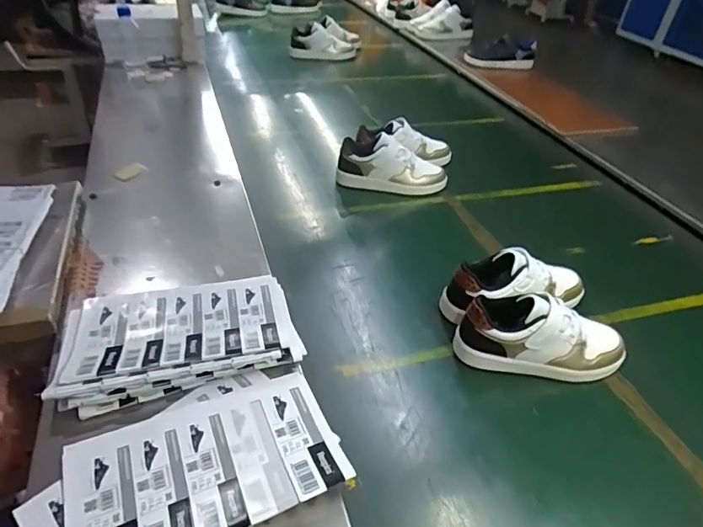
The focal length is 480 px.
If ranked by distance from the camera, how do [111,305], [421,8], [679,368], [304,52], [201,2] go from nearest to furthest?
[111,305] → [679,368] → [304,52] → [421,8] → [201,2]

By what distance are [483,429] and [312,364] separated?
214 mm

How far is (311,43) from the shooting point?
4.920 feet

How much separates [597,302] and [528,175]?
504 millimetres

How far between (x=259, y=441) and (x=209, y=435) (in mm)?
50

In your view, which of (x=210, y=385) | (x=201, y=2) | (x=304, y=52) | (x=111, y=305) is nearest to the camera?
(x=210, y=385)

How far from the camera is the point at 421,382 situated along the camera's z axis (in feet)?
1.914

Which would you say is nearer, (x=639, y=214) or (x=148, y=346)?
(x=148, y=346)

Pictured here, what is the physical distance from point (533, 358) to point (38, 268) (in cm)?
63.2

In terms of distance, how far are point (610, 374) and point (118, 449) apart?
1.865 ft

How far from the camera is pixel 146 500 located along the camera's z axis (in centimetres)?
41.6

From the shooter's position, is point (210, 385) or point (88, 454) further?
point (210, 385)

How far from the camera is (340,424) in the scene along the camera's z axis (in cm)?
52.0

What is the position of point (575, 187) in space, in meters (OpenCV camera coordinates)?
(0.468, -0.159, 0.995)

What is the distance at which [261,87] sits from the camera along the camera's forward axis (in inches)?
56.24

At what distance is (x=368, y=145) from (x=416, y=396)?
1.677 ft

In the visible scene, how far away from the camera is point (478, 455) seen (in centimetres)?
51.8

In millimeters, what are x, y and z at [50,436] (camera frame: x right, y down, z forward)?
(-295, 170, 468)

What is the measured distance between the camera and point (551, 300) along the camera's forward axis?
0.580 meters

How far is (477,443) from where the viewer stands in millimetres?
530

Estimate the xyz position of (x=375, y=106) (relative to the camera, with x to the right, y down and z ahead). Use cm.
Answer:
(6.6, -43.2, 130.9)

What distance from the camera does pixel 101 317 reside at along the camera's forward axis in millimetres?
574

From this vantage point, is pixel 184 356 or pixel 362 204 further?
pixel 362 204
